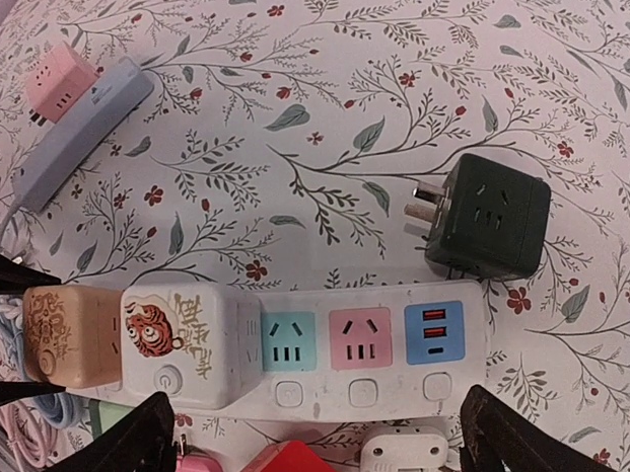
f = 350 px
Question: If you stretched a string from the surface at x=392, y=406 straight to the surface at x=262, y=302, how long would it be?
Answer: Around 8.2 cm

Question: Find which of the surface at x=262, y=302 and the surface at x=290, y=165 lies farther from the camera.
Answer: The surface at x=290, y=165

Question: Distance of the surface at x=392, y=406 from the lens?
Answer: Around 15.0 cm

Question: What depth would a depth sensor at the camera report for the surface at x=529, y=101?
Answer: Around 22.8 cm

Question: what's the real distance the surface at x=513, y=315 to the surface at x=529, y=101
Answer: Around 16.8 cm

